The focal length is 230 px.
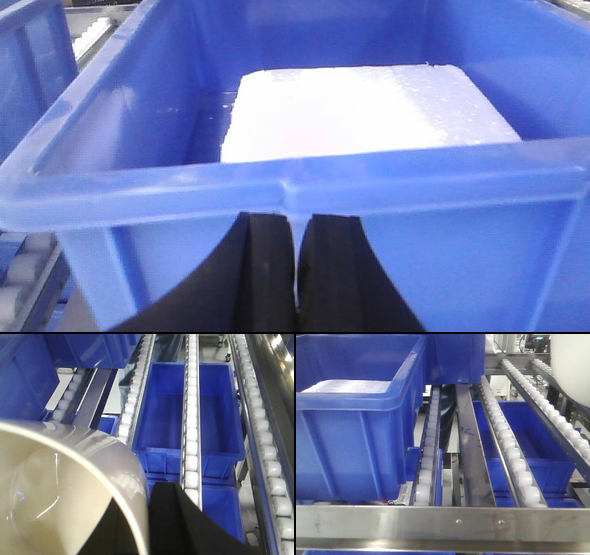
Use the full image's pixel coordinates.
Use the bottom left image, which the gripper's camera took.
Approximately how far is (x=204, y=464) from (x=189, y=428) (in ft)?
0.917

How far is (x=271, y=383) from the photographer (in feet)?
2.004

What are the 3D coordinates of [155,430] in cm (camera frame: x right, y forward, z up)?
(3.6, 96.1, 2.9)

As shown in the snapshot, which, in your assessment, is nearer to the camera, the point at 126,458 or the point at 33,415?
the point at 126,458

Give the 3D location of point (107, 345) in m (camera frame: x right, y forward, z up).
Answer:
(-0.093, 0.544, 0.217)

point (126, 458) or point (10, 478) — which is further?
point (10, 478)

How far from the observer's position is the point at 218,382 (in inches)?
39.99

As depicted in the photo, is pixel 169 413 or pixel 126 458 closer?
pixel 126 458

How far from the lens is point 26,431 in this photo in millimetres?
78

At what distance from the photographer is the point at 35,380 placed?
49.9 cm

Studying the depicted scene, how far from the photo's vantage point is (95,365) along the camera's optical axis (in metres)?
0.598

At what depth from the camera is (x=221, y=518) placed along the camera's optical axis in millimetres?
776

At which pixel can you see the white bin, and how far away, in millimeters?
(60,486), 154 millimeters

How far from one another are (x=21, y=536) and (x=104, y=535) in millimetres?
103

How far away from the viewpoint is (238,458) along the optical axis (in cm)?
69.2

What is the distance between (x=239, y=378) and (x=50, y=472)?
598mm

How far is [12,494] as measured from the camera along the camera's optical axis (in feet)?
0.472

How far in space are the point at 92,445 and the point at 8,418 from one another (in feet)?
1.305
